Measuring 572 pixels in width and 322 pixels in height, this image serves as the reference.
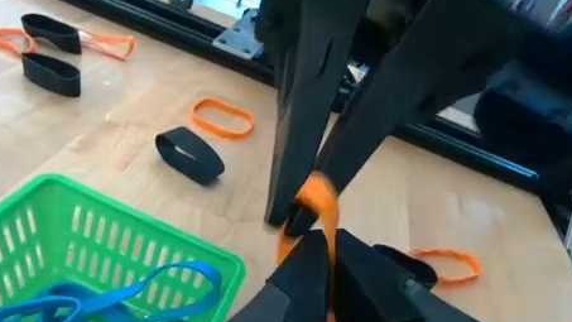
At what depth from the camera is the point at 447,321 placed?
59 millimetres

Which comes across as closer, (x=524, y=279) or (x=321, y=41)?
(x=321, y=41)

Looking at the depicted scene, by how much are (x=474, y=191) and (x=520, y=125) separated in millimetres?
322

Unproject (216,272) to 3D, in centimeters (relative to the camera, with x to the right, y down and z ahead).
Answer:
(-3.3, 5.3, 19.3)

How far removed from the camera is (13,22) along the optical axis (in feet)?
1.369

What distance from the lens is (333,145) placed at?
0.354 feet

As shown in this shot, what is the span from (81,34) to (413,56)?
425 mm

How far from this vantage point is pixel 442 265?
0.333m

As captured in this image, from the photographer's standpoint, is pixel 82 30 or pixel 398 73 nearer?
pixel 398 73

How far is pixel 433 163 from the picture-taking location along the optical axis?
0.474 meters

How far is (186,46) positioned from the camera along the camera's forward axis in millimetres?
490

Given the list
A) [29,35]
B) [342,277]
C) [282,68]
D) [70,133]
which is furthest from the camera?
[29,35]

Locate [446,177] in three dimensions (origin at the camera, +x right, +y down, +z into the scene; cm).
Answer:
(18.0, 1.9, 45.9)

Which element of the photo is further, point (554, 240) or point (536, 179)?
point (536, 179)

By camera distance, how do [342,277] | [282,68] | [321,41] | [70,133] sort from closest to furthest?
[342,277]
[321,41]
[282,68]
[70,133]

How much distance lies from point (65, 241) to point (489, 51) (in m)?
0.212

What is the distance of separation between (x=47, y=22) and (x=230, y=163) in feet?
0.774

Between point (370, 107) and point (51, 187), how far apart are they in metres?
0.167

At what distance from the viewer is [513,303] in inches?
12.80

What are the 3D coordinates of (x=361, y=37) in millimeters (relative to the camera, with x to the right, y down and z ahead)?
(26, -43, 144)

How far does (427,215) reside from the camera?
0.387m

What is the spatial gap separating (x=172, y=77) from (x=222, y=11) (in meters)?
0.219

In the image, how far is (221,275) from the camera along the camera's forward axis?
0.643 feet
